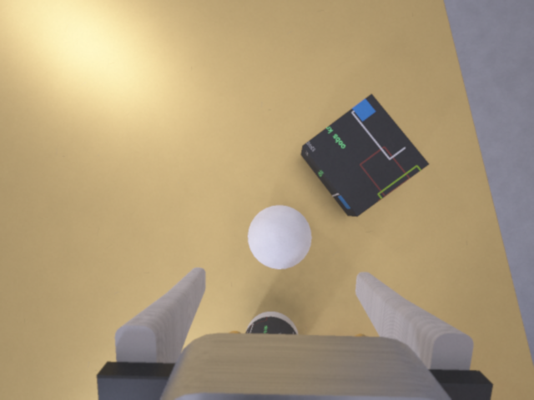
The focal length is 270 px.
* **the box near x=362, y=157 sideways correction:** 8.8 cm right.
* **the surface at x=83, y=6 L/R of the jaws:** Left.
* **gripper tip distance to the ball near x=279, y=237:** 10.7 cm.
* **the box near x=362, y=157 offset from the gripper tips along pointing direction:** 13.4 cm.
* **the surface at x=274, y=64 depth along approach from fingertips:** 21.2 cm.
